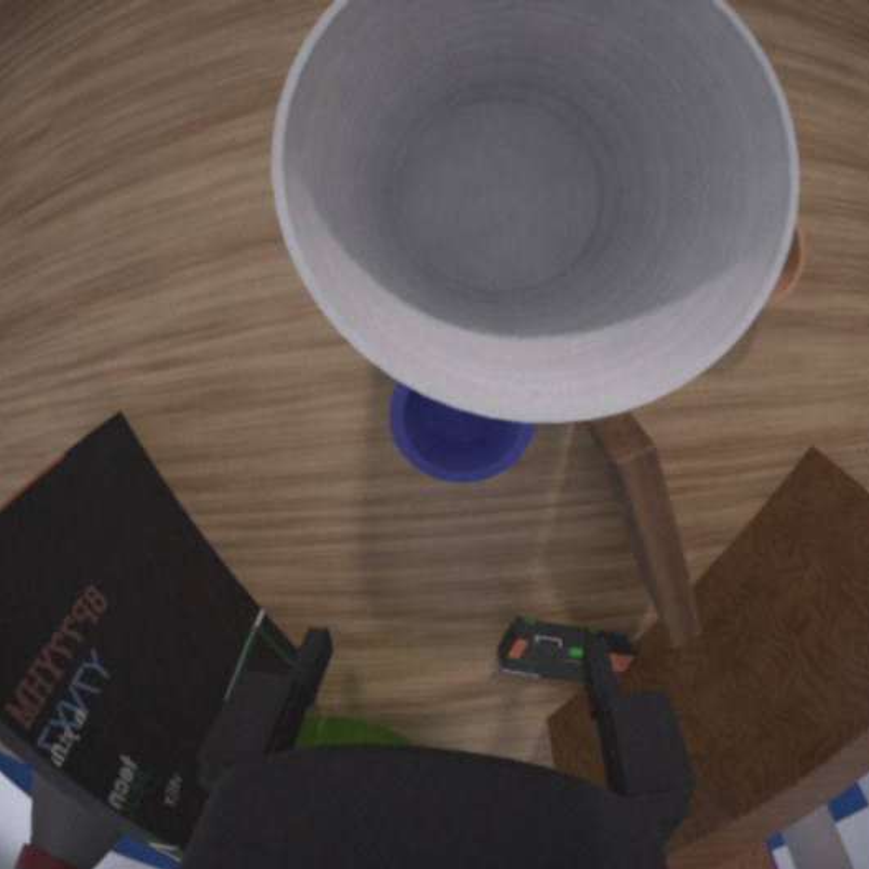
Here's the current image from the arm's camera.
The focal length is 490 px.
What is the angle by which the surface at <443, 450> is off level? 87°
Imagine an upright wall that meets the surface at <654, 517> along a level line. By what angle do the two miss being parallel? 90°
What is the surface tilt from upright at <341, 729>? 11°
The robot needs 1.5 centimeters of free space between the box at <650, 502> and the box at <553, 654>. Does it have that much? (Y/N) Y
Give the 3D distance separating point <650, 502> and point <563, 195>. 8.6 centimeters
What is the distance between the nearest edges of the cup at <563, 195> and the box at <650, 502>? 3.7 centimeters
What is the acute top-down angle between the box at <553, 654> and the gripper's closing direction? 19°
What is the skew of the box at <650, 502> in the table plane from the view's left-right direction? 64°
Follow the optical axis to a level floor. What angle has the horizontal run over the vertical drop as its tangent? 25°
